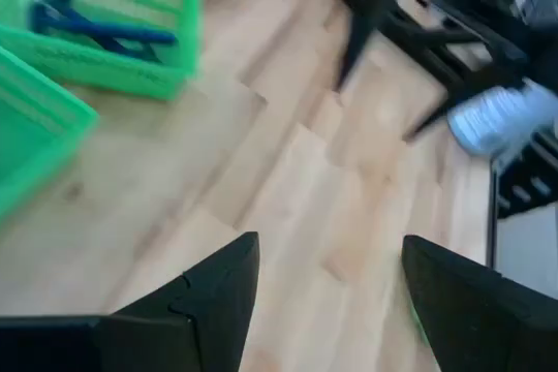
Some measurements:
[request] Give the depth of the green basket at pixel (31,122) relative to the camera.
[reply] About 25.5 cm.
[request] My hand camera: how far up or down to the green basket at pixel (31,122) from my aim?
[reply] Up by 1.7 cm.
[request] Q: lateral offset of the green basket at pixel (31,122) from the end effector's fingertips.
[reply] Left by 21.9 cm.
